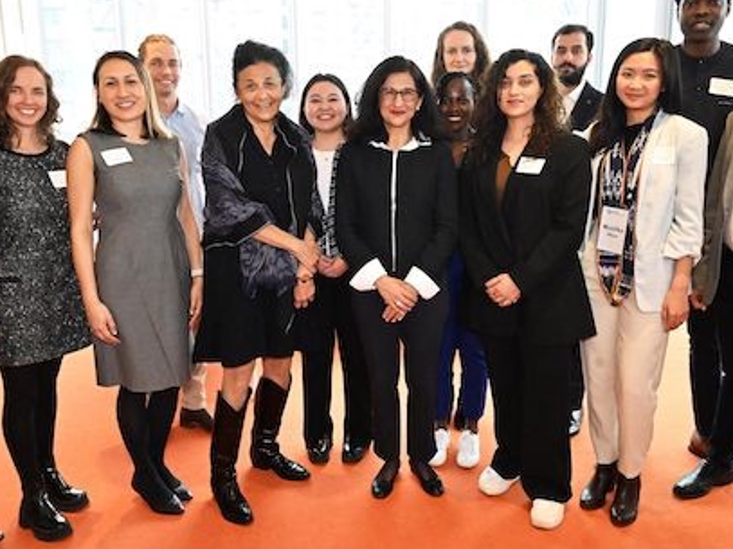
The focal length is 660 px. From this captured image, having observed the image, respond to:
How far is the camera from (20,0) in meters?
7.95

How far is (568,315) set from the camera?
7.69ft

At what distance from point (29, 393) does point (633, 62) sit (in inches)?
94.9

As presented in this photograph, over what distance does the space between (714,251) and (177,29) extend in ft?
25.4

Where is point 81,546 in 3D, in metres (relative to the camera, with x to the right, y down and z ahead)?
(-1.04, 0.99, 2.45)

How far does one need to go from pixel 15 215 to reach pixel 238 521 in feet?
4.48

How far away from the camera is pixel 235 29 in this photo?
838 cm

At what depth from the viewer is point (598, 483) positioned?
8.63 feet

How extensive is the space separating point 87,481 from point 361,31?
666 centimetres

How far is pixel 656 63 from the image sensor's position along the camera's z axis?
7.25 feet

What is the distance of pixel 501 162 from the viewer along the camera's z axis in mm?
2389

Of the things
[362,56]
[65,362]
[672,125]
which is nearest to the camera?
[672,125]

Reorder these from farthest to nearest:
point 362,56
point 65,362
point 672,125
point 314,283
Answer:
point 362,56, point 65,362, point 314,283, point 672,125

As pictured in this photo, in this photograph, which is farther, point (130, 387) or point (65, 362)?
point (65, 362)

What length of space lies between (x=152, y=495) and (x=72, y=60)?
7.61 m

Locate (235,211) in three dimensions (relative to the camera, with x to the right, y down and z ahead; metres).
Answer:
(-0.46, -0.22, 2.34)

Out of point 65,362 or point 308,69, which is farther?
point 308,69

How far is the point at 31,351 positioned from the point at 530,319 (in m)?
1.74

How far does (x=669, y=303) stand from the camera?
2.33 metres

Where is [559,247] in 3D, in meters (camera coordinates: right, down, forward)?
(0.67, -0.09, 2.28)

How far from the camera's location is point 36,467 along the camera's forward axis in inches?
98.5

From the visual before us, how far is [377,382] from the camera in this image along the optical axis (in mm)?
2604

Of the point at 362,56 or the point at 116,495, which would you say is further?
the point at 362,56
